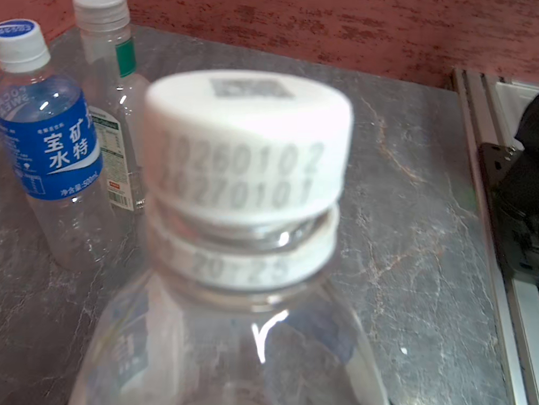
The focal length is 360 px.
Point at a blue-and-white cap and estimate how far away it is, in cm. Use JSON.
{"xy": [17, 43], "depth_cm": 22.0}
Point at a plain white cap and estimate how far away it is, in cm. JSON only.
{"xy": [99, 5], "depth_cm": 26.7}
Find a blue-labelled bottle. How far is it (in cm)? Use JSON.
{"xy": [48, 145], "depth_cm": 24.9}
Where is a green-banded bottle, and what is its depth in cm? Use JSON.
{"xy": [109, 49], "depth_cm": 28.7}
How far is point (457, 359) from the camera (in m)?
0.303
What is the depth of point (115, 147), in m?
0.334
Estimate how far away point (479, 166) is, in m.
0.468
